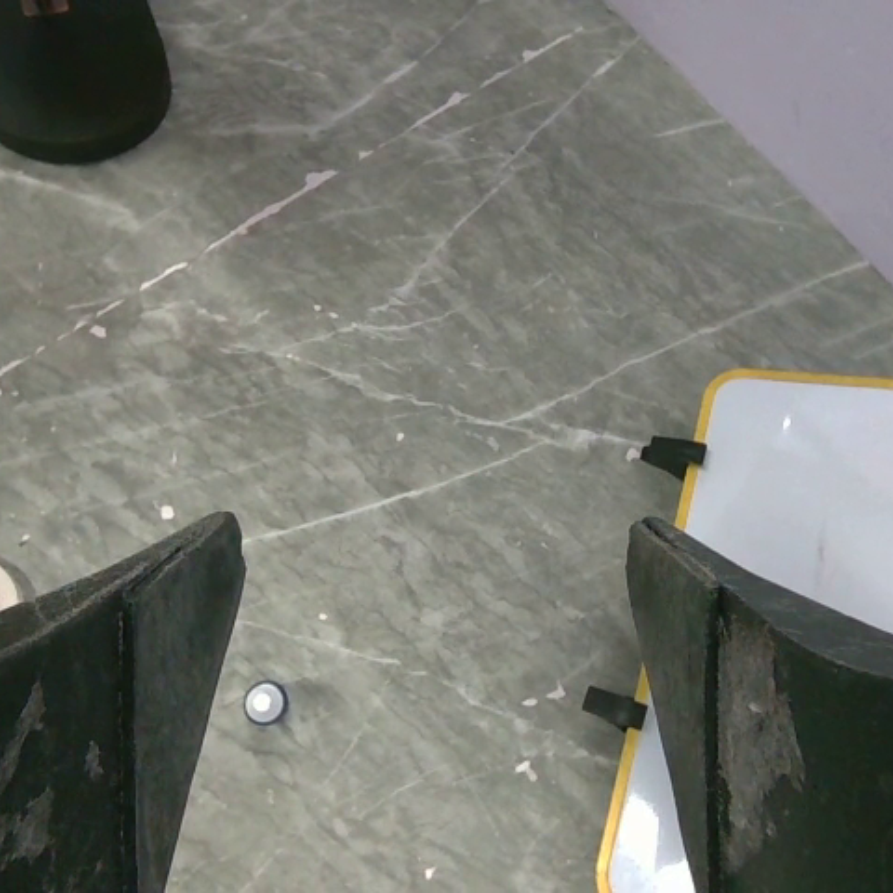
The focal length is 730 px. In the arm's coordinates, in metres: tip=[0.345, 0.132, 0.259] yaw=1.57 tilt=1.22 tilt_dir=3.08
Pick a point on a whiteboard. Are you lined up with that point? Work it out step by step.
Whiteboard: at (880, 497)
Going straight down, the gripper lands at: (368, 629)
Gap right in the picture ≈ 0.253 m
Gap up in the picture ≈ 0.063 m
Picture right, in the arm's axes = (cos(yaw), sin(yaw)) = (cos(1.57), sin(1.57)) = (0.001, 1.000)
Picture up, in the arm's axes = (-sin(yaw), cos(yaw)) = (-1.000, 0.001)
Move = gap right × picture right + gap up × picture up = 0.253 × (0.001, 1.000) + 0.063 × (-1.000, 0.001) = (-0.063, 0.253) m
Target = tip + move = (0.345, 0.132) + (-0.063, 0.253) = (0.282, 0.385) m
Distance to move = √((-0.063)² + 0.253²) = 0.261 m
Lined up (within 0.02 m)? 0.261 ≥ 0.02, so no
